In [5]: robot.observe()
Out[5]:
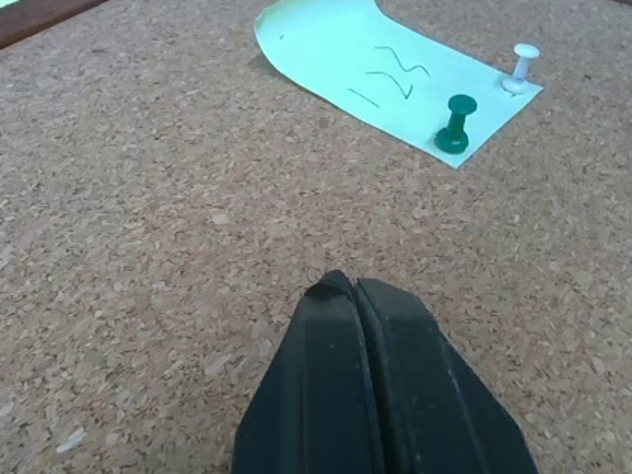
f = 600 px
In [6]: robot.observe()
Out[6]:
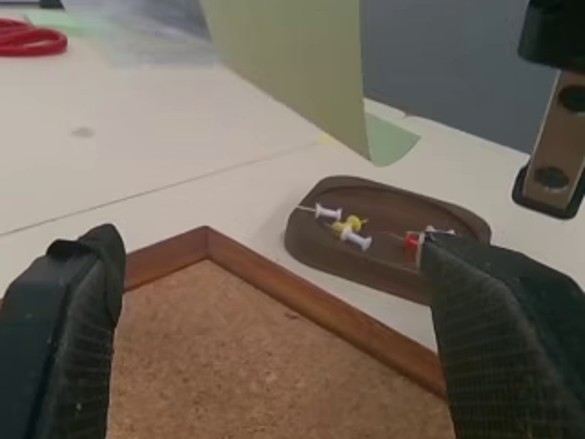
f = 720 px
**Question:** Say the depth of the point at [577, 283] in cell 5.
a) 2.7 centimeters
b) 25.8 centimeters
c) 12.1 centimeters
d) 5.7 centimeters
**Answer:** c

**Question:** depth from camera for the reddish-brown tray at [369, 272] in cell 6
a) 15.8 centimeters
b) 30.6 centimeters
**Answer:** b

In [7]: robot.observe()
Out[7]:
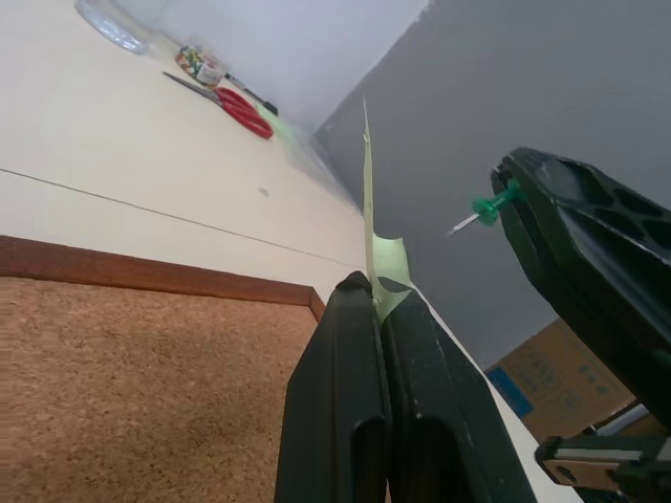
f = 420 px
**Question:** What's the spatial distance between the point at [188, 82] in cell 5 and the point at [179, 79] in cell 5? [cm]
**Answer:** 0.3 centimeters

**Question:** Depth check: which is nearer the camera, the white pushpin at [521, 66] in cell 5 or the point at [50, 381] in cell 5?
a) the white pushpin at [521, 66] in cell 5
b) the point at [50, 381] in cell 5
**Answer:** b

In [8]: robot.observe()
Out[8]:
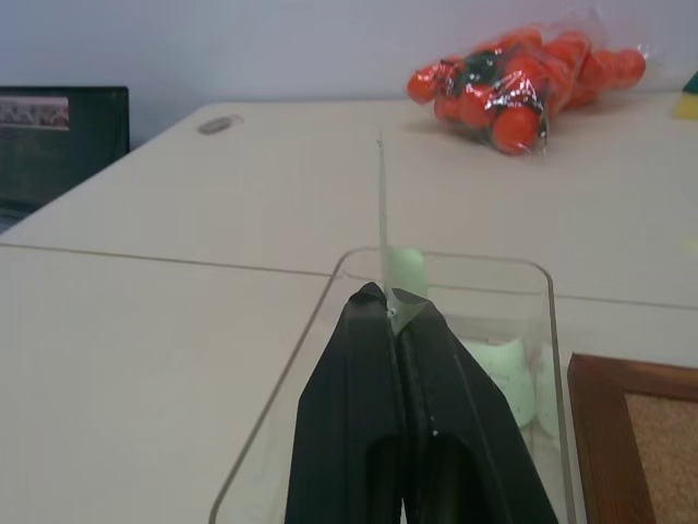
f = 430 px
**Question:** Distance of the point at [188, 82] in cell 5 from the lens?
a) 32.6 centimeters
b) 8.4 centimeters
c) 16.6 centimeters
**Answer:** c

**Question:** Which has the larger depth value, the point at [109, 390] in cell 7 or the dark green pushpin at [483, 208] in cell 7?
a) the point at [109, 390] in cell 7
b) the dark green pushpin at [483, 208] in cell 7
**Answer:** a

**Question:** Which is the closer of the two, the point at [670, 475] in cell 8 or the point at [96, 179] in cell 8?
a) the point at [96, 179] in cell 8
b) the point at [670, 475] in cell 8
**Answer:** b

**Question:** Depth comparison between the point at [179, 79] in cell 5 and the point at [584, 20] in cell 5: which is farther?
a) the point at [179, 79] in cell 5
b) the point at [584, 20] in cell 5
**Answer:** b

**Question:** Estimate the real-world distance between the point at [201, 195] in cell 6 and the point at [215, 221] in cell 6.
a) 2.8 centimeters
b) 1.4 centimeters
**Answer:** a

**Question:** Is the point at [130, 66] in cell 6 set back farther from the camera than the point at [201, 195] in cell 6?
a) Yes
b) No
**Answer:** a

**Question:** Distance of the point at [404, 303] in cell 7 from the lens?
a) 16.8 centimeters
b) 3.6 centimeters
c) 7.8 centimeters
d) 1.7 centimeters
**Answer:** c

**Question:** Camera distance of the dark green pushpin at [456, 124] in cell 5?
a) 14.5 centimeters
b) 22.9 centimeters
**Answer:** a

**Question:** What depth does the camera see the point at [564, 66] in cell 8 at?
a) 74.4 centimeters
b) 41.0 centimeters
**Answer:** b

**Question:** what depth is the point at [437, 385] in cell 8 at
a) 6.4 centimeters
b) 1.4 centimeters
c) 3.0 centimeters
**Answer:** a

